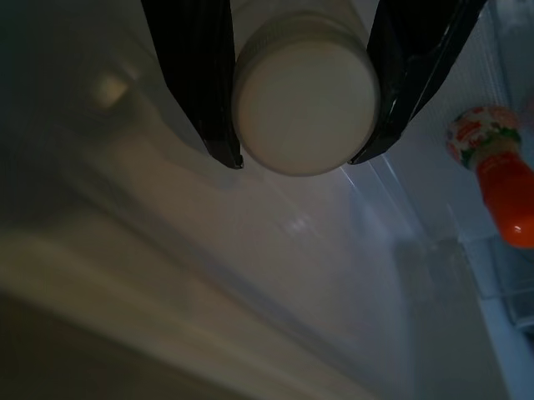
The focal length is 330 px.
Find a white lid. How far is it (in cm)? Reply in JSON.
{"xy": [305, 104], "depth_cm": 7.6}
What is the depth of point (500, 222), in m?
0.199
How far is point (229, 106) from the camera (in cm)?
7.9
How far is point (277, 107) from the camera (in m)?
0.077
